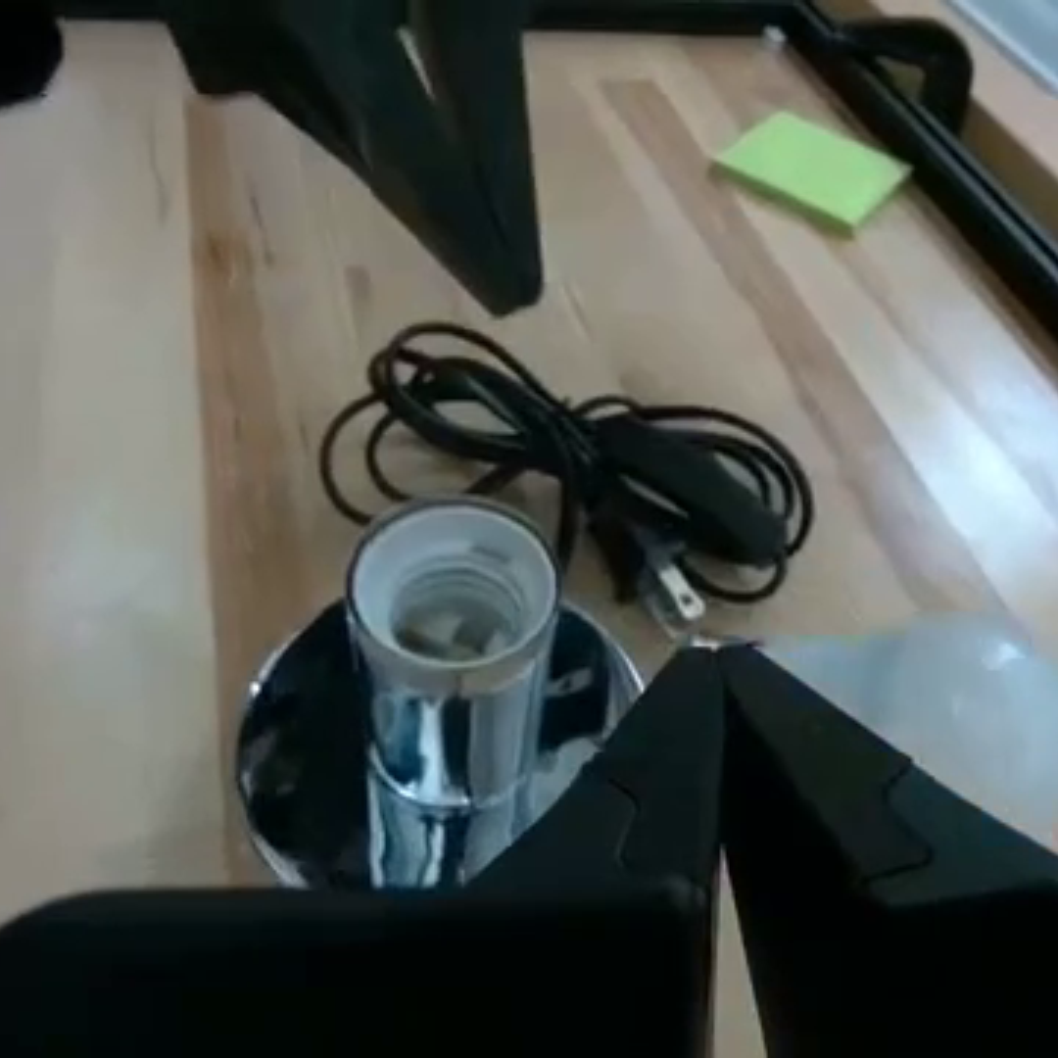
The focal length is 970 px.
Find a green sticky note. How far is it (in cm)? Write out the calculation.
Pixel: (824, 174)
Endpoints: (744, 135), (881, 203)
Apparent size = sqrt((881 - 744)^2 + (203 - 135)^2) = 153 px
True size ≈ 7.5 cm
Distance = focal length * true size / apparent size = 970 * 7.5 / 153 = 47.5 cm
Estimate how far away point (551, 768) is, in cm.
23.2
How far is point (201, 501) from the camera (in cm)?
27.7
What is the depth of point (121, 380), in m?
0.301
